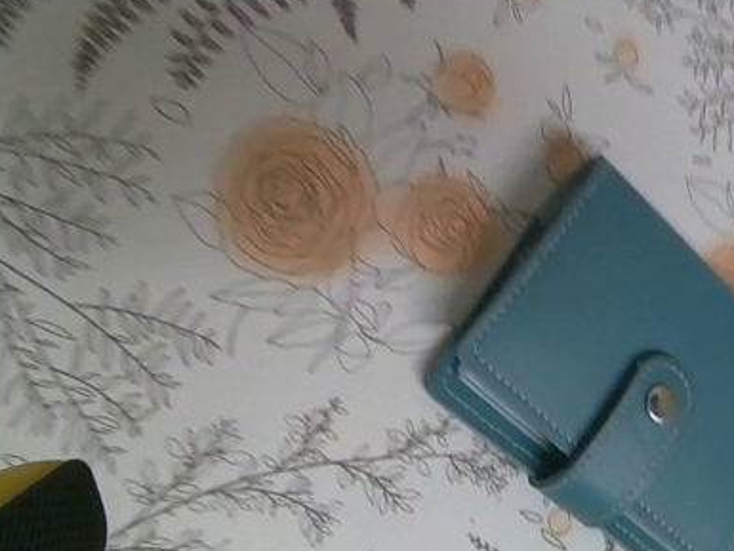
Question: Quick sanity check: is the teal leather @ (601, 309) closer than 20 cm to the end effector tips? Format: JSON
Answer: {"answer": true}

